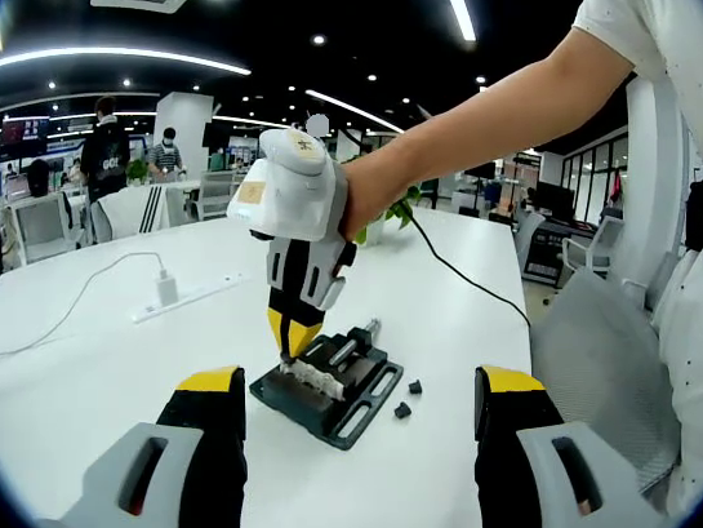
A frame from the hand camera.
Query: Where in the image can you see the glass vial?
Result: not in view
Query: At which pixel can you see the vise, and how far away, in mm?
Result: (326, 399), 239 millimetres
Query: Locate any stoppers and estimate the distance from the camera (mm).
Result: (404, 408), 272 millimetres
